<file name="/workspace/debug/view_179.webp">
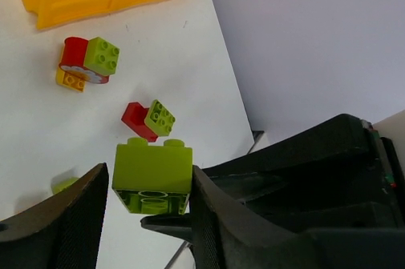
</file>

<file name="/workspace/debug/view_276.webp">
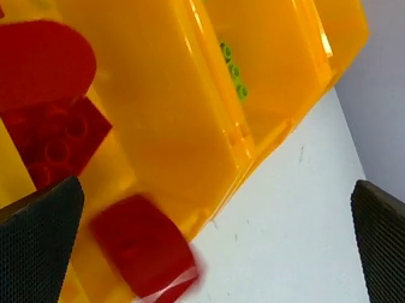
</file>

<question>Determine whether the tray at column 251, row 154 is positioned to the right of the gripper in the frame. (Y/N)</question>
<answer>Y</answer>
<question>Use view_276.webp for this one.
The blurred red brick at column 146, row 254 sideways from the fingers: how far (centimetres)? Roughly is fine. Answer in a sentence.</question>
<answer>Lining my fingers up with the blurred red brick at column 146, row 254 takes a sideways move of 3 cm to the left.</answer>
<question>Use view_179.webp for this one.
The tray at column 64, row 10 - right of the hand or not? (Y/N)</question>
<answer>N</answer>
